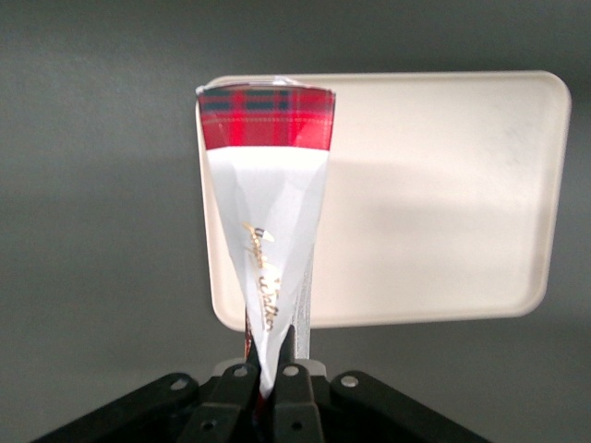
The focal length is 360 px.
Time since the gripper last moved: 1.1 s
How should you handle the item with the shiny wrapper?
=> Grip it gently to avoid crushing it
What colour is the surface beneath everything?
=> Dark grey
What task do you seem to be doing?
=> Moving a packaged item to or from a tray
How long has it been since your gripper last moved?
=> It has been 1.1 seconds since my gripper last moved.
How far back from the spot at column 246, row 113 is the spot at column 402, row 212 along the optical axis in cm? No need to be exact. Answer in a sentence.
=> I'd say 27 centimetres.
